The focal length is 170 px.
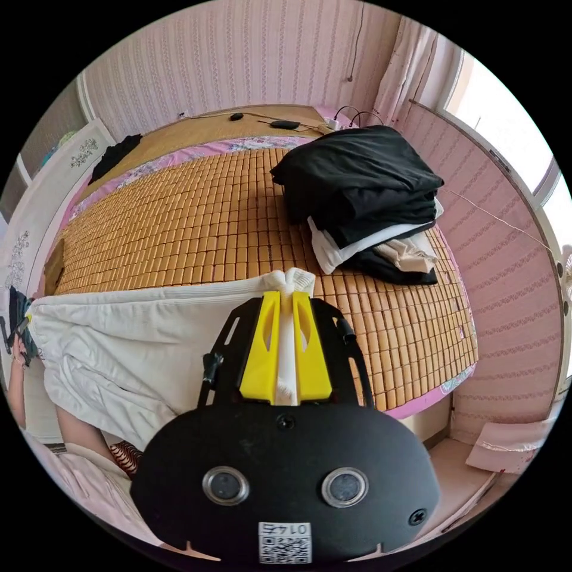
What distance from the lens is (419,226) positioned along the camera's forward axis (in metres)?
0.266

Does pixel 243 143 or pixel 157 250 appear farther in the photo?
pixel 243 143

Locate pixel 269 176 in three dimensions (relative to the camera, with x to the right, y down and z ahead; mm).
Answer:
(-50, -313, 392)

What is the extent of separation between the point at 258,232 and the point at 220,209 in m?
0.123

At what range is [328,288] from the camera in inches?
11.32

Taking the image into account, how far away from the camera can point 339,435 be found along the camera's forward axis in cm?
3.9

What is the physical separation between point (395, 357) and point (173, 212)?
1.943ft

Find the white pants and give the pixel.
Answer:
(131, 339)

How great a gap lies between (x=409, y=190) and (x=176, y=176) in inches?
25.73

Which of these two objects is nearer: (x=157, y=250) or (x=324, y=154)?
(x=324, y=154)

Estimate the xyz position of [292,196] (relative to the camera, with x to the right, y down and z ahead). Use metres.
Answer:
(0.008, -0.160, 0.257)

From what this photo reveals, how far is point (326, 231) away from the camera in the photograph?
27.2 cm

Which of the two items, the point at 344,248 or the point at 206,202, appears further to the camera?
the point at 206,202

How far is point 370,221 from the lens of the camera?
242 millimetres

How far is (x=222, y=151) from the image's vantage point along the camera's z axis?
0.459 m

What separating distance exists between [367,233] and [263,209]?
0.754 ft

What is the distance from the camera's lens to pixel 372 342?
10.17 inches

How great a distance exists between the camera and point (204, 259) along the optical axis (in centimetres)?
30.3
